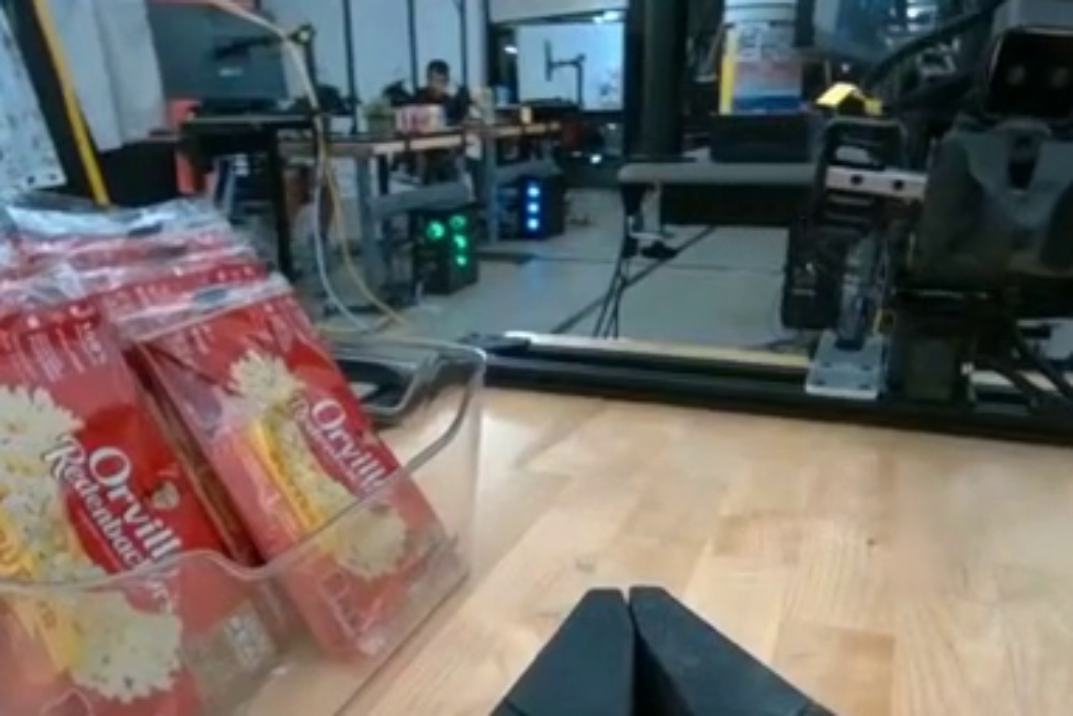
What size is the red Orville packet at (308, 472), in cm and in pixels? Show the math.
Actual size ≈ 15.8 cm
Edges: (200, 304), (398, 611)
Size in pixels = √((398 - 200)² + (611 - 304)²) = 365 px
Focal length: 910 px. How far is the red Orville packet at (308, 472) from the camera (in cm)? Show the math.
Distance = focal length × actual size / size in pixels = 910 × 15.8 / 365 = 39.4 cm
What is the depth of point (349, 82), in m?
4.983
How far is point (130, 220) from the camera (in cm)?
41.0
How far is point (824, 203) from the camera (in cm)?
46.6
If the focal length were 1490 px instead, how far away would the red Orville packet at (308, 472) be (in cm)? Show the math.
Distance = focal length × actual size / size in pixels = 1490 × 15.8 / 365 = 64.5 cm
